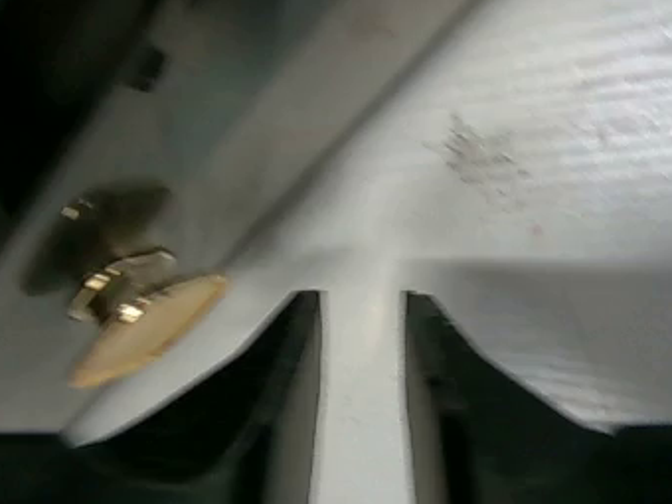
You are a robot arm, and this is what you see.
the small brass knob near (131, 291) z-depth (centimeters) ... 15.5
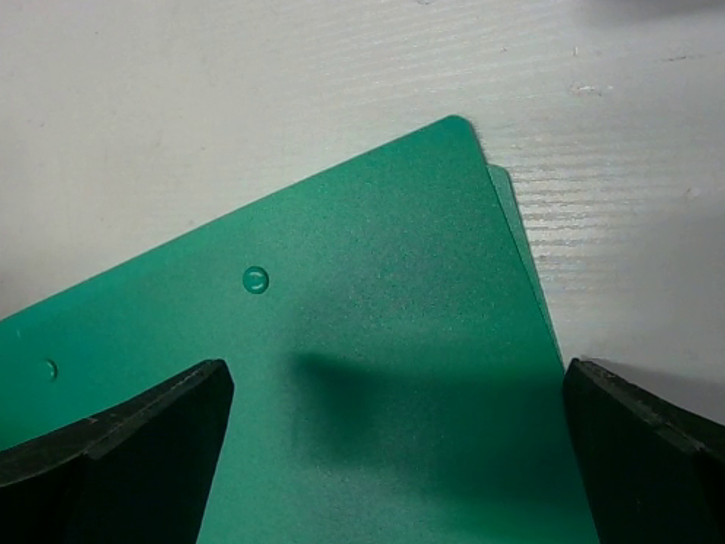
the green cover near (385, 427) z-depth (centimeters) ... 15.4
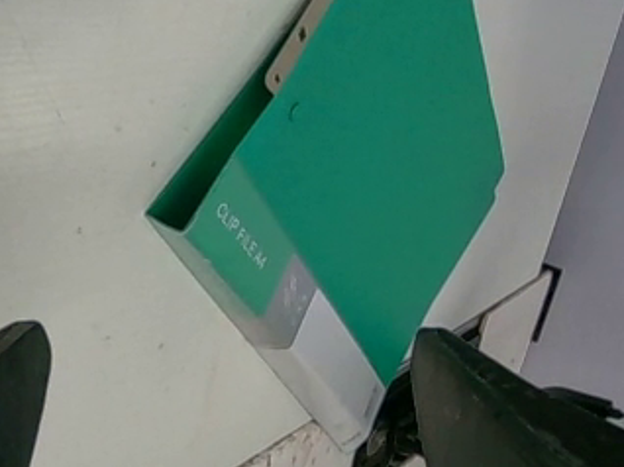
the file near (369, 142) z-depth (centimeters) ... 40.7
